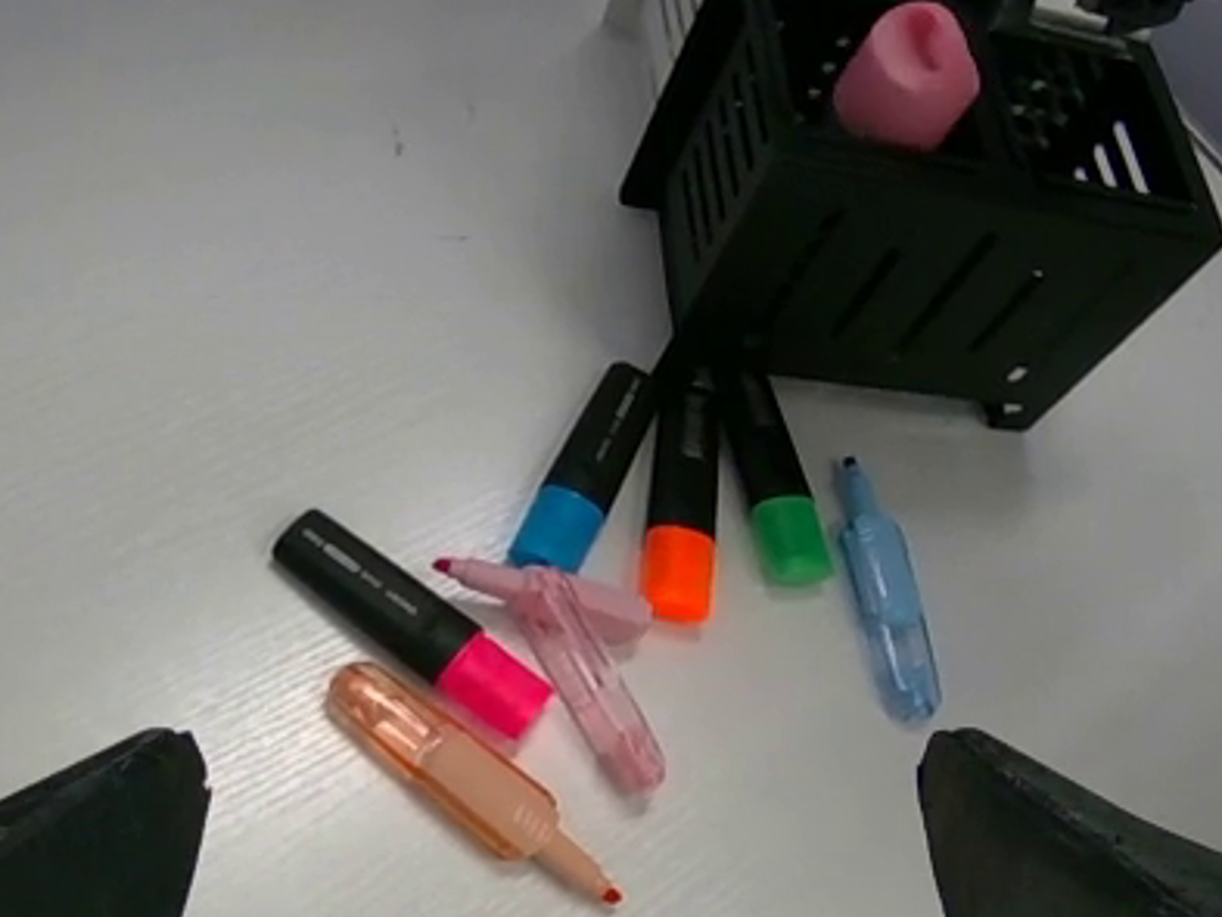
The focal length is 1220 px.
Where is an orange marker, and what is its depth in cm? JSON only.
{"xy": [427, 750], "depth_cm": 39.5}
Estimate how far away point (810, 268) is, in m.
0.440
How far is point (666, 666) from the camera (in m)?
0.449
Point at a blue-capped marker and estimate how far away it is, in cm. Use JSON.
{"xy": [869, 539], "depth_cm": 49.2}
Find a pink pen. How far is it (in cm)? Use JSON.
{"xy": [558, 632], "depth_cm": 42.7}
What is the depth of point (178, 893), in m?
0.144
